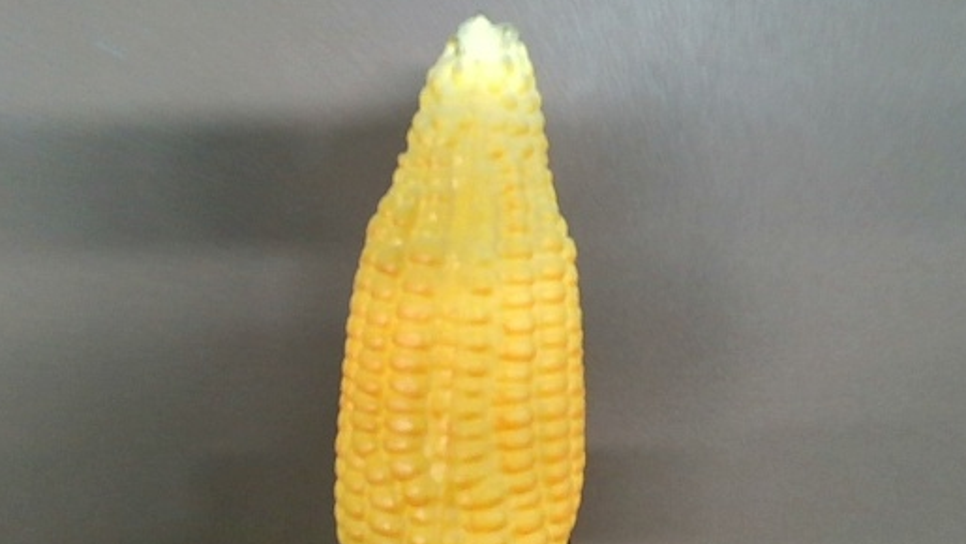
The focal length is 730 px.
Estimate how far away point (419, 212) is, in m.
0.115
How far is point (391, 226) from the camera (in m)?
0.117
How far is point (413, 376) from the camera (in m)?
0.113
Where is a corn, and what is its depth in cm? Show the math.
Pixel: (462, 398)
Opposite edges: (344, 377), (582, 377)
Size in pixels = 582 - 344 = 238 px
Actual size ≈ 4.0 cm
Distance from the camera = focal length × actual size / size in pixels = 730 × 4.0 / 238 = 12.3 cm
